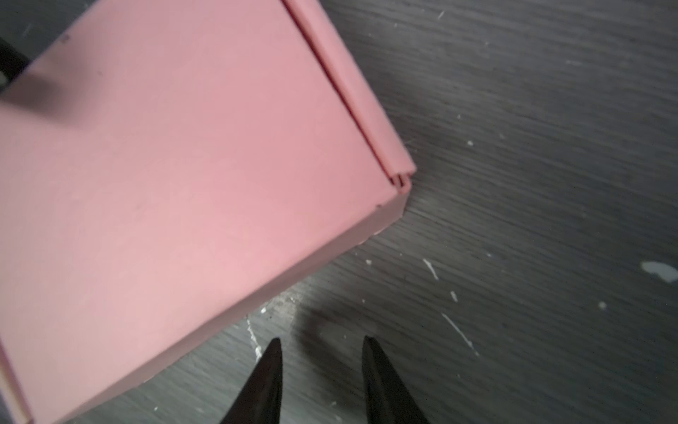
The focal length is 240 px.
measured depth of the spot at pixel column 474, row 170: 9.5 cm
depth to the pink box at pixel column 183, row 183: 7.3 cm
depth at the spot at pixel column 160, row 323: 7.3 cm
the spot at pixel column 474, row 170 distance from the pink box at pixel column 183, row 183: 10.6 cm
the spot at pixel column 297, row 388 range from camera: 10.8 cm
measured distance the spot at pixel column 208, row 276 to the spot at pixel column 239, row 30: 6.8 cm
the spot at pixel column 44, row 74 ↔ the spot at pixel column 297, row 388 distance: 14.8 cm
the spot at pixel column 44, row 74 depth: 8.1 cm
